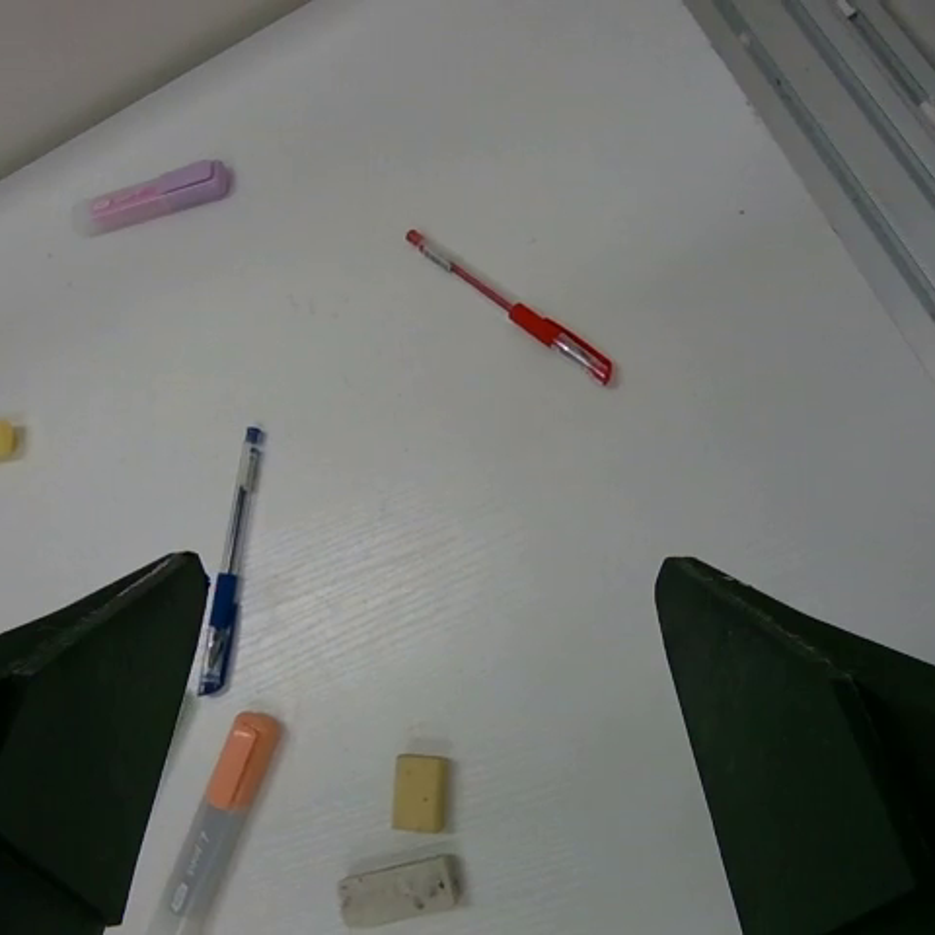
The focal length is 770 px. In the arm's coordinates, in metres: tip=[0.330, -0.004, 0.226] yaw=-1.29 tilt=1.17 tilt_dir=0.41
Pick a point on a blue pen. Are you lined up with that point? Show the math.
Blue pen: at (230, 565)
Spot straight below the gripper: (577, 645)
Error right in the picture ≈ -0.184 m
Error up in the picture ≈ 0.047 m
Picture right, in the arm's axes = (cos(yaw), sin(yaw)) = (cos(-1.29), sin(-1.29)) = (0.277, -0.961)
Picture up, in the arm's axes = (-sin(yaw), cos(yaw)) = (0.961, 0.277)
Move = error right · picture right + error up · picture up = -0.184 · (0.277, -0.961) + 0.047 · (0.961, 0.277) = (-0.006, 0.190) m
Target = tip + move = (0.330, -0.004) + (-0.006, 0.190) = (0.324, 0.186) m
Length of the move = √((-0.006)² + 0.190²) = 0.190 m
Lined up (within 0.02 m)? 0.190 ≥ 0.02, so no
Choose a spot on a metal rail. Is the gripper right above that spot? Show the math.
Metal rail: at (900, 215)
Spot straight below the gripper: (577, 645)
Error right in the picture ≈ 0.170 m
Error up in the picture ≈ 0.205 m
Picture right, in the arm's axes = (cos(yaw), sin(yaw)) = (cos(-1.29), sin(-1.29)) = (0.277, -0.961)
Picture up, in the arm's axes = (-sin(yaw), cos(yaw)) = (0.961, 0.277)
Move = error right · picture right + error up · picture up = 0.170 · (0.277, -0.961) + 0.205 · (0.961, 0.277) = (0.244, -0.107) m
Target = tip + move = (0.330, -0.004) + (0.244, -0.107) = (0.574, -0.111) m
Length of the move = √(0.244² + (-0.107)²) = 0.266 m
Lined up (within 0.02 m)? 0.266 ≥ 0.02, so no
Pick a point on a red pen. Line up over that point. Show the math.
Red pen: at (511, 308)
Spot straight below the gripper: (577, 645)
Error right in the picture ≈ -0.023 m
Error up in the picture ≈ 0.175 m
Picture right, in the arm's axes = (cos(yaw), sin(yaw)) = (cos(-1.29), sin(-1.29)) = (0.277, -0.961)
Picture up, in the arm's axes = (-sin(yaw), cos(yaw)) = (0.961, 0.277)
Move = error right · picture right + error up · picture up = -0.023 · (0.277, -0.961) + 0.175 · (0.961, 0.277) = (0.162, 0.071) m
Target = tip + move = (0.330, -0.004) + (0.162, 0.071) = (0.492, 0.067) m
Length of the move = √(0.162² + 0.071²) = 0.177 m
Lined up to begin with (within 0.02 m)? 0.177 ≥ 0.02, so no
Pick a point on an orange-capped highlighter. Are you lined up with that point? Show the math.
Orange-capped highlighter: at (219, 821)
Spot straight below the gripper: (577, 645)
Error right in the picture ≈ -0.181 m
Error up in the picture ≈ -0.082 m
Picture right, in the arm's axes = (cos(yaw), sin(yaw)) = (cos(-1.29), sin(-1.29)) = (0.277, -0.961)
Picture up, in the arm's axes = (-sin(yaw), cos(yaw)) = (0.961, 0.277)
Move = error right · picture right + error up · picture up = -0.181 · (0.277, -0.961) + (-0.082) · (0.961, 0.277) = (-0.129, 0.151) m
Target = tip + move = (0.330, -0.004) + (-0.129, 0.151) = (0.201, 0.147) m
Length of the move = √((-0.129)² + 0.151²) = 0.199 m
Lined up (within 0.02 m)? 0.199 ≥ 0.02, so no
